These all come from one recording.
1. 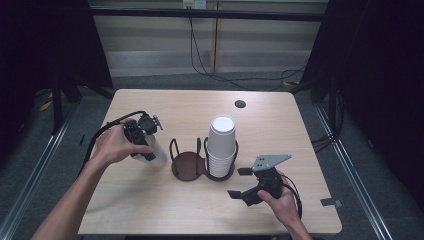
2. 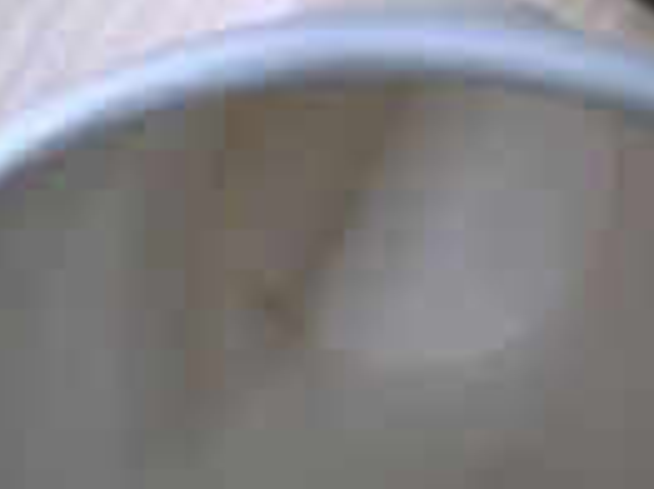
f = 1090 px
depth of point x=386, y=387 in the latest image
6.2 in
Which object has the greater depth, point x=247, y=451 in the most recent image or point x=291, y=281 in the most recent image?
Point x=291, y=281 in the most recent image
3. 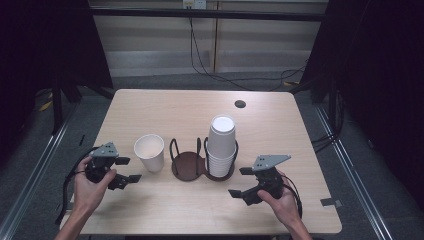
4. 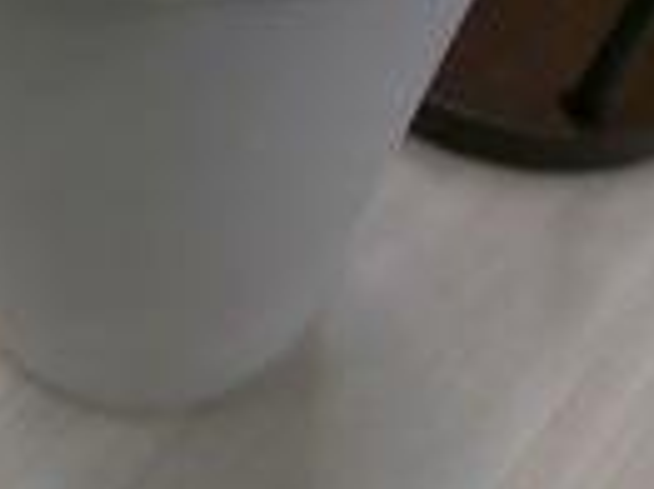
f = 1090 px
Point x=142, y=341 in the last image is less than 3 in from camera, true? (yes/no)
No
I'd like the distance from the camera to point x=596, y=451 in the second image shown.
4.7 in
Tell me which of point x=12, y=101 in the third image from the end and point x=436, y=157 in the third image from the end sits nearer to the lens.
Point x=436, y=157 in the third image from the end
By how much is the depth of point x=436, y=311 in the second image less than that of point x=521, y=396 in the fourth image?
1.2 in
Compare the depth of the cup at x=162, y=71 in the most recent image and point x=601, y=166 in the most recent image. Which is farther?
Point x=601, y=166 in the most recent image
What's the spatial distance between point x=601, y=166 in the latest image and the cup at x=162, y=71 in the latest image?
5.6 in
